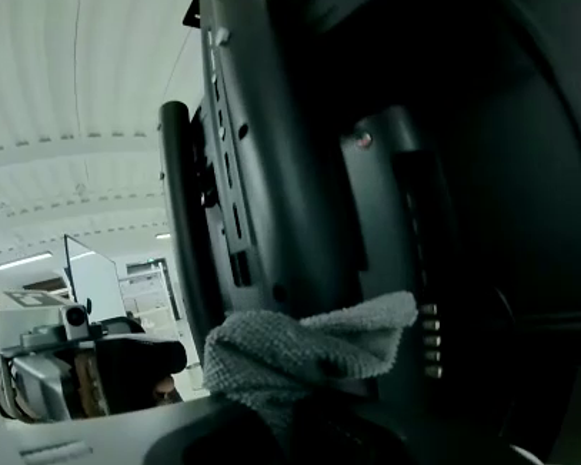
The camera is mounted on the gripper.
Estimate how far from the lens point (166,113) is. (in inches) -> 11.6 in.
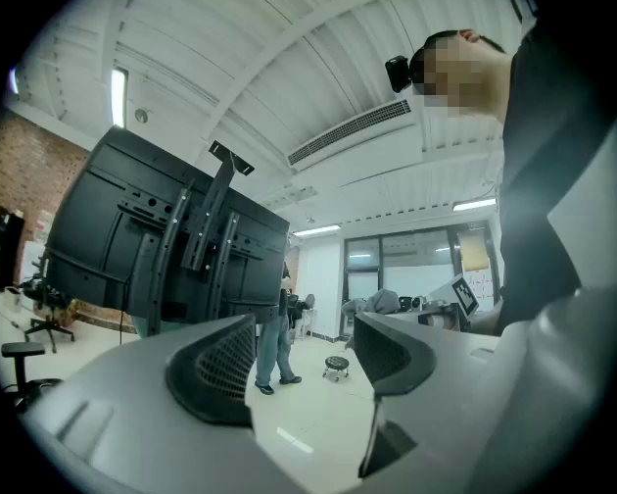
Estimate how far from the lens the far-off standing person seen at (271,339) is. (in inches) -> 52.5 in.
